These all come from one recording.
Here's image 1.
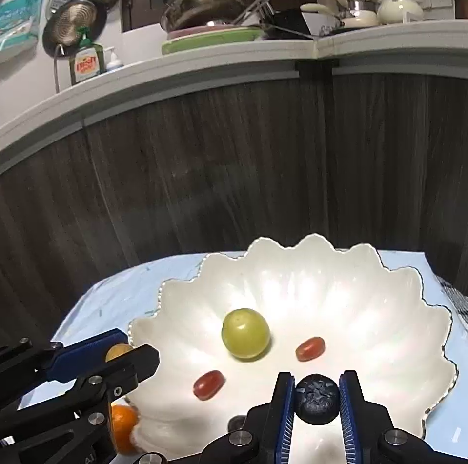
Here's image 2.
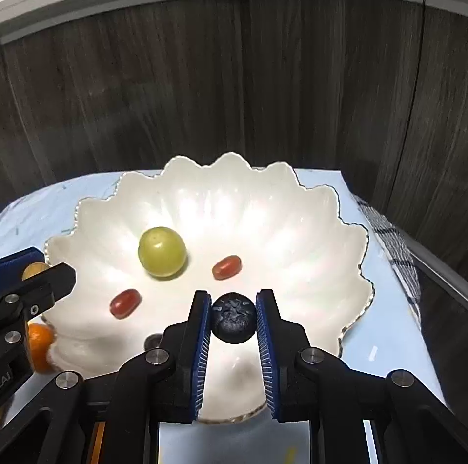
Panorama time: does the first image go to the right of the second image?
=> no
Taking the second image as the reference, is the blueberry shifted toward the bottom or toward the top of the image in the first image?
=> toward the bottom
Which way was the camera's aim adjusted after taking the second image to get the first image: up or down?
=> up
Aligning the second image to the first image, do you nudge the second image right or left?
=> right
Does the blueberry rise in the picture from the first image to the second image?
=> yes
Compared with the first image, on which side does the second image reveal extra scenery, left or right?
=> right
